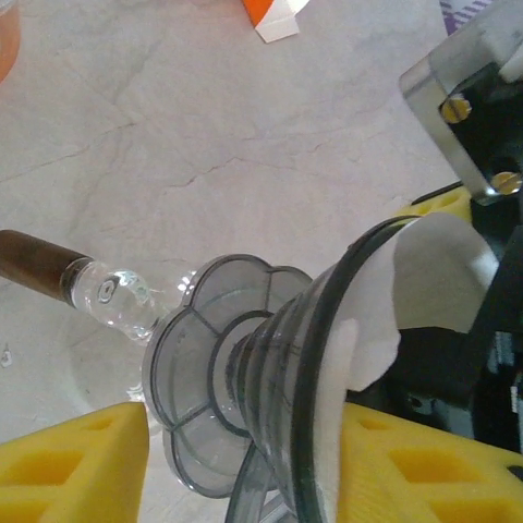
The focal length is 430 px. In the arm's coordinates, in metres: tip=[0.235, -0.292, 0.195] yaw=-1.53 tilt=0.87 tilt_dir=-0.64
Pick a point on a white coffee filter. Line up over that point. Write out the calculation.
White coffee filter: at (423, 274)
Going straight down, the gripper lands at: (39, 376)
Gap right in the image ≈ 0.057 m
Gap up in the image ≈ 0.036 m
Image right, in the arm's axes = (cos(yaw), sin(yaw)) = (cos(-1.53), sin(-1.53)) = (0.041, -0.999)
Image up, in the arm's axes = (-sin(yaw), cos(yaw)) = (0.999, 0.041)
Move = gap right × image right + gap up × image up = 0.057 × (0.041, -0.999) + 0.036 × (0.999, 0.041) = (0.038, -0.055) m
Goal = tip + move = (0.235, -0.292) + (0.038, -0.055) = (0.273, -0.347) m
Length of the move = √(0.038² + (-0.055)²) = 0.067 m
Lined up before moving (within 0.02 m)? 0.067 ≥ 0.02, so no
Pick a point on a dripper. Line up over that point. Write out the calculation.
Dripper: at (228, 365)
Going straight down, the gripper lands at: (39, 376)
Gap right in the image ≈ 0.041 m
Gap up in the image ≈ 0.009 m
Image right, in the arm's axes = (cos(yaw), sin(yaw)) = (cos(-1.53), sin(-1.53)) = (0.041, -0.999)
Image up, in the arm's axes = (-sin(yaw), cos(yaw)) = (0.999, 0.041)
Move = gap right × image right + gap up × image up = 0.041 × (0.041, -0.999) + 0.009 × (0.999, 0.041) = (0.011, -0.041) m
Goal = tip + move = (0.235, -0.292) + (0.011, -0.041) = (0.246, -0.333) m
Length of the move = √(0.011² + (-0.041)²) = 0.042 m
Lined up before moving (within 0.02 m)? 0.042 ≥ 0.02, so no
